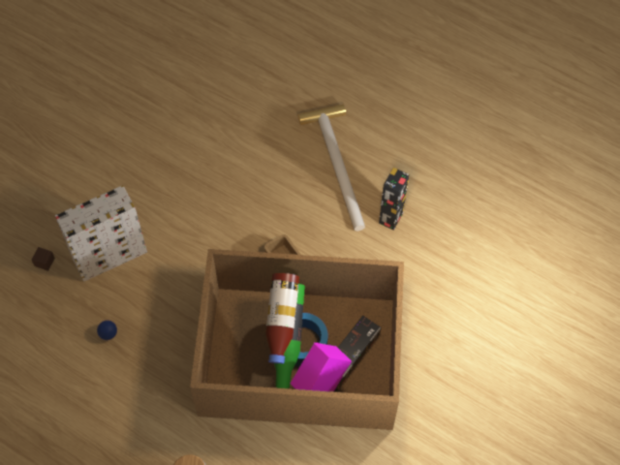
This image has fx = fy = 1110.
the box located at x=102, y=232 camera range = 2.30 meters
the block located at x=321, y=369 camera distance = 2.17 meters
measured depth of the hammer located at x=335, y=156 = 2.55 meters
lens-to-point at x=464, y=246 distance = 2.47 meters
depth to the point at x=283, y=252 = 2.46 meters
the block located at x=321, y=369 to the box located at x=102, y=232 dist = 0.54 meters
